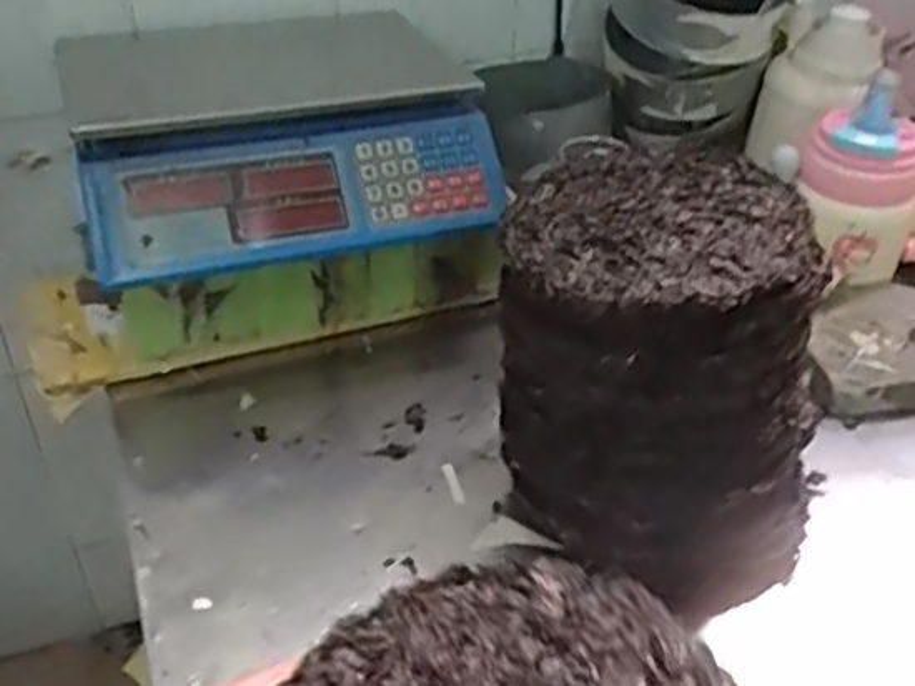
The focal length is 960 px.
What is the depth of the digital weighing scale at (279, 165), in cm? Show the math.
Endpoints: (77, 174), (481, 108)
Actual size ≈ 38.1 cm
Size in pixels = √((481 − 77)² + (174 − 108)²) = 409 px
Depth = focal length × actual size / size in pixels = 960 × 38.1 / 409 = 89.4 cm
